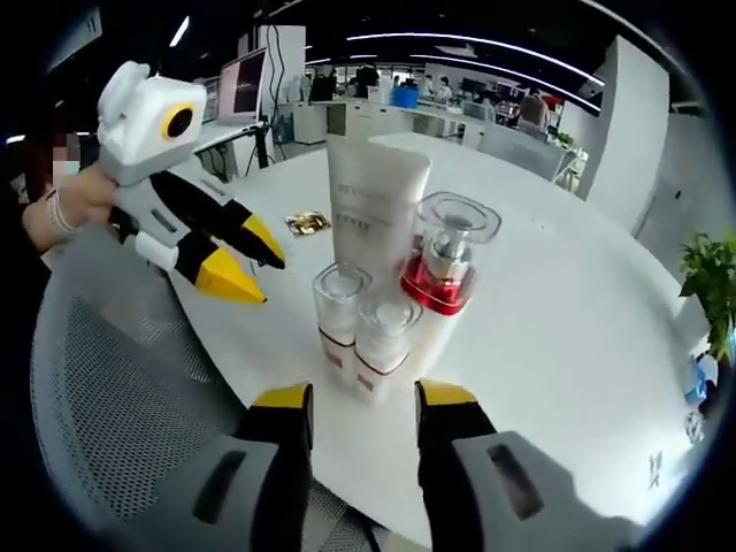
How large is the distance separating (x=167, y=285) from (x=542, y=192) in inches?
39.32

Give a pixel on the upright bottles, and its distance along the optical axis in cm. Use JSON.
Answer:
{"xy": [366, 328], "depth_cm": 11.8}

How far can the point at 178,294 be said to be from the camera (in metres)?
0.265

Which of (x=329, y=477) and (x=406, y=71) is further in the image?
(x=406, y=71)

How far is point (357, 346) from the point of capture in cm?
13.6

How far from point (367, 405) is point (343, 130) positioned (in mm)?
3706

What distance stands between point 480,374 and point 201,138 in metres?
0.820

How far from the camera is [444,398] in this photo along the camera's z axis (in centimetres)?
8.4

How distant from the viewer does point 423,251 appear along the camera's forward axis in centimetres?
11.6

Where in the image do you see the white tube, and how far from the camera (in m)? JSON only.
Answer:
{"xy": [373, 207], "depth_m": 0.121}

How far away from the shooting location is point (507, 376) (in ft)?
0.671

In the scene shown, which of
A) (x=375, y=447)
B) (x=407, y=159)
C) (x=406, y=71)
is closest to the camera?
(x=407, y=159)

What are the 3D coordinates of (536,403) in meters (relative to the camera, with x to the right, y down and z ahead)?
(0.177, 0.132, 0.179)

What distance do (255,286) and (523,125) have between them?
3.964m

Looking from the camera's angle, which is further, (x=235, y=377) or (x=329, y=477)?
(x=235, y=377)

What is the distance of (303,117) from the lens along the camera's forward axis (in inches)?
117.16

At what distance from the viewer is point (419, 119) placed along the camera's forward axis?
2.431 metres

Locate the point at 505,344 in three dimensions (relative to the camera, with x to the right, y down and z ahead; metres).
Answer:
(0.158, 0.077, 0.233)

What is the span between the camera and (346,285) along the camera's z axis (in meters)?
0.128
